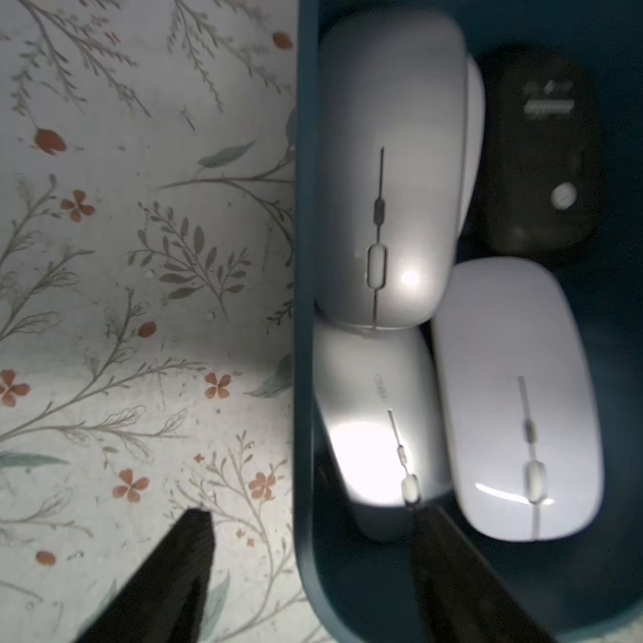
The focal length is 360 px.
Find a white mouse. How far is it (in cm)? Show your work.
Position in the image: (516, 389)
Edge pixels: (444, 410), (592, 387)
Apparent size = √((592 - 444)² + (410 - 387)²) = 150 px
Actual size ≈ 6.1 cm
Depth = focal length × actual size / apparent size = 360 × 6.1 / 150 = 14.6 cm
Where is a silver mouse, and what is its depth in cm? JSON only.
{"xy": [377, 396], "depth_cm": 15.3}
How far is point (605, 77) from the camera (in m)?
0.166
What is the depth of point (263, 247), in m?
0.168
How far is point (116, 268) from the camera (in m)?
0.155
